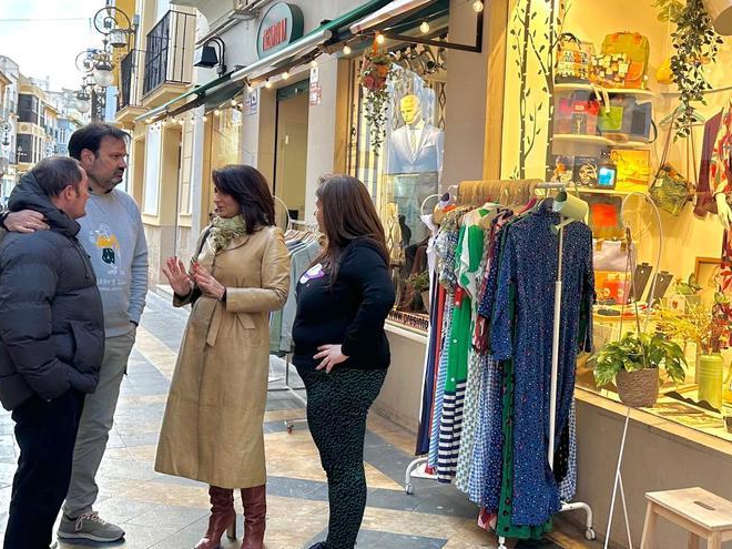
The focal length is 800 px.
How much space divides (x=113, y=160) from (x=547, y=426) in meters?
2.38

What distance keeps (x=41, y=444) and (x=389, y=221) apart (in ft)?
14.6

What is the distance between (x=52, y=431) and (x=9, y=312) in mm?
496

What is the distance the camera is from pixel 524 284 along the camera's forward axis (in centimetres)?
364

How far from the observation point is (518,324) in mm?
3668

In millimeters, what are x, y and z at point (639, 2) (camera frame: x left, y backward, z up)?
(-1695, -4891, 1684)

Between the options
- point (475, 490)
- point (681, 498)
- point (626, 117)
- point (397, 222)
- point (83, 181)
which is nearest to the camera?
point (681, 498)

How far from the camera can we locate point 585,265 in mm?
3800

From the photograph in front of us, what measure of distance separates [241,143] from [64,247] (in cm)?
814

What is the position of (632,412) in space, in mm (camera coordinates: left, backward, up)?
(-1268, -3752, -654)

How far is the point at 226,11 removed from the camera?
11991mm

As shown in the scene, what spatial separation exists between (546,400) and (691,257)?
144 cm

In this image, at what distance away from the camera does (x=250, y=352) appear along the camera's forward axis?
11.5 ft

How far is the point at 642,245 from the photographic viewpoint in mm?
4828

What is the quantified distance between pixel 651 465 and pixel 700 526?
41.2 inches

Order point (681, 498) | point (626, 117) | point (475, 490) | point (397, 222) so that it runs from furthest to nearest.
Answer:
1. point (397, 222)
2. point (626, 117)
3. point (475, 490)
4. point (681, 498)

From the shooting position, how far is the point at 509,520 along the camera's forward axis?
3.68 metres

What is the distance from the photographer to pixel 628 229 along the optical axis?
4892 millimetres

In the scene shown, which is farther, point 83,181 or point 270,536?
point 270,536

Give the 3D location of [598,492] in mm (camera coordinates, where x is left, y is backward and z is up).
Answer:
(-1140, -3876, -1072)

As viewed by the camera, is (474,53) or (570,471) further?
(474,53)

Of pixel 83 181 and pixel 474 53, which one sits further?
pixel 474 53

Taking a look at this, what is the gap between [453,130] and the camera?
5639 mm
